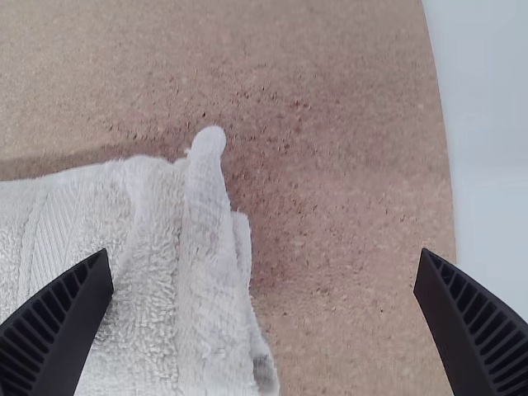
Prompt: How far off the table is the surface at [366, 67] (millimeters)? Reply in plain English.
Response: Relative to the table, the height of the surface at [366, 67] is 0 millimeters.

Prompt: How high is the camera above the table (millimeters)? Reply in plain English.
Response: The camera is 161 millimeters above the table.

